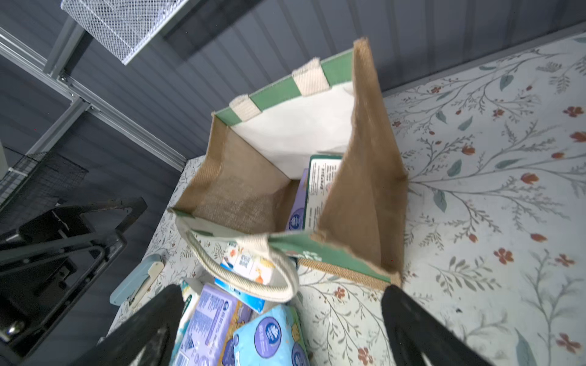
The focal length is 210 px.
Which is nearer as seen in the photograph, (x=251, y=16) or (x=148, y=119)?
(x=251, y=16)

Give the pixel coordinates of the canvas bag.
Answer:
[365,189]

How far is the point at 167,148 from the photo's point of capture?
0.865 m

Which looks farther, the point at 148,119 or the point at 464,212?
the point at 148,119

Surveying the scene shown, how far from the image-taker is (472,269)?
25.7 cm

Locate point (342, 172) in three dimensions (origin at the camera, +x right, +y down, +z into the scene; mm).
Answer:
(44, -5, 153)

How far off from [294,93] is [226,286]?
325 millimetres

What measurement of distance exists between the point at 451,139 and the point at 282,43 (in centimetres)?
36.7

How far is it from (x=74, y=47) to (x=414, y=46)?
0.804m

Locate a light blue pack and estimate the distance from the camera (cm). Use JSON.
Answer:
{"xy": [269, 335], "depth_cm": 29.4}

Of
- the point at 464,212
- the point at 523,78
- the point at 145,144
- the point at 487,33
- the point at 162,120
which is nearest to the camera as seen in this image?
the point at 464,212

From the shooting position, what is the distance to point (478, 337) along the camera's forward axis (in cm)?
22.8

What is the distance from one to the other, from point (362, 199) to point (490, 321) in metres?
0.209

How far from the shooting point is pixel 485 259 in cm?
25.4

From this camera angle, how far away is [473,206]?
0.286 m

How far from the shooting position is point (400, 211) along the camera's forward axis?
31.5 centimetres

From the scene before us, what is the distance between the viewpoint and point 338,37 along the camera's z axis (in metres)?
0.411

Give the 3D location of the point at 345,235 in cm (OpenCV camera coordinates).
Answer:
(4.9, 4.2, 16.4)

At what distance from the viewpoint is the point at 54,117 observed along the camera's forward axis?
617 mm
